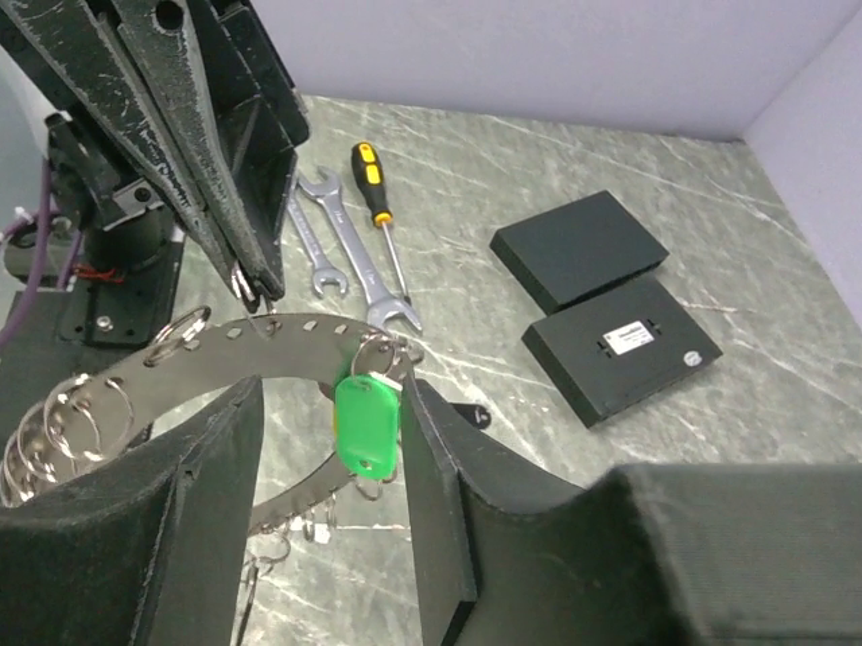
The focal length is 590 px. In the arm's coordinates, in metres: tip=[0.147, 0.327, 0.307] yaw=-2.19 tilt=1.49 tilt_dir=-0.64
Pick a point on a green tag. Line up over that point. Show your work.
Green tag: at (367, 411)
Spot straight below the gripper: (282, 603)
Gap right in the image ≈ 0.015 m
Gap up in the image ≈ 0.015 m
Image right, in the arm's axes = (cos(yaw), sin(yaw)) = (cos(-2.19), sin(-2.19)) = (-0.580, -0.814)
Image up, in the arm's axes = (-sin(yaw), cos(yaw)) = (0.814, -0.580)
Move = gap right × image right + gap up × image up = 0.015 × (-0.580, -0.814) + 0.015 × (0.814, -0.580) = (0.004, -0.021) m
Target = tip + move = (0.147, 0.327) + (0.004, -0.021) = (0.151, 0.306) m
Length of the move = √(0.004² + (-0.021)²) = 0.021 m
Lined up to begin with (within 0.02 m)? 0.021 ≥ 0.02, so no
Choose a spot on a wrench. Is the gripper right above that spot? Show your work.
Wrench: at (385, 306)
Spot straight below the gripper: (282, 603)
Gap right in the image ≈ 0.075 m
Gap up in the image ≈ 0.246 m
Image right, in the arm's axes = (cos(yaw), sin(yaw)) = (cos(-2.19), sin(-2.19)) = (-0.580, -0.814)
Image up, in the arm's axes = (-sin(yaw), cos(yaw)) = (0.814, -0.580)
Move = gap right × image right + gap up × image up = 0.075 × (-0.580, -0.814) + 0.246 × (0.814, -0.580) = (0.157, -0.204) m
Target = tip + move = (0.147, 0.327) + (0.157, -0.204) = (0.304, 0.123) m
Length of the move = √(0.157² + (-0.204)²) = 0.257 m
Lined up (within 0.02 m)? 0.257 ≥ 0.02, so no
